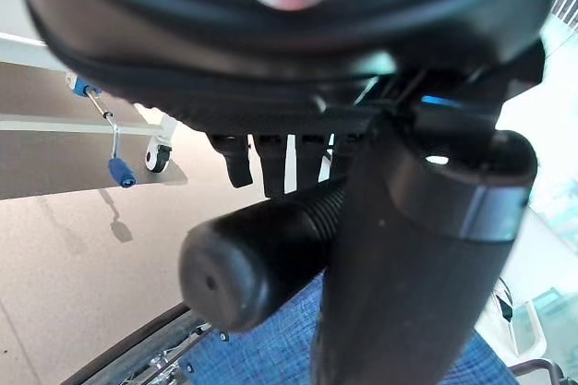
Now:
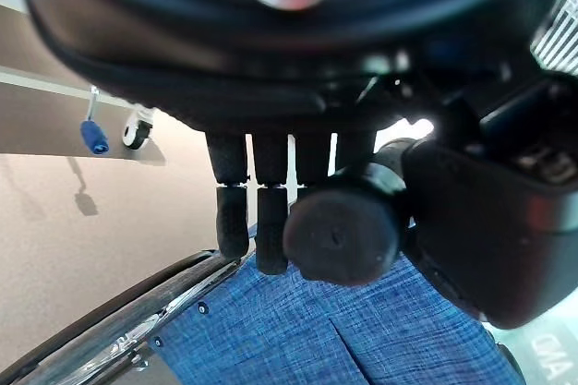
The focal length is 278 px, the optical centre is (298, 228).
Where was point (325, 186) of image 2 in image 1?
moved
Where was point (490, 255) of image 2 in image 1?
on the gripper
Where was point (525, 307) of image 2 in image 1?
on the gripper
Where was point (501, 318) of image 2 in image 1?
on the gripper
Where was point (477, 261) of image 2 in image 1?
on the gripper
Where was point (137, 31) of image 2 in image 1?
on the gripper
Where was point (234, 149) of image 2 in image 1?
on the gripper
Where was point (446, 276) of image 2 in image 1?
on the gripper
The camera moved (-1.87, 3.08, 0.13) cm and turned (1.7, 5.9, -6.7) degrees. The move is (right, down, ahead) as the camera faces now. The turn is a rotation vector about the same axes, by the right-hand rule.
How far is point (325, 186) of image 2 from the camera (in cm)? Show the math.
Same point in image 1: it moved, so can't triangulate
Estimated depth: about 7.2 cm
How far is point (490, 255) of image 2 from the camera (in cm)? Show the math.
Same point in image 1: it moves with the camera, so can't triangulate
Estimated depth: about 5.4 cm
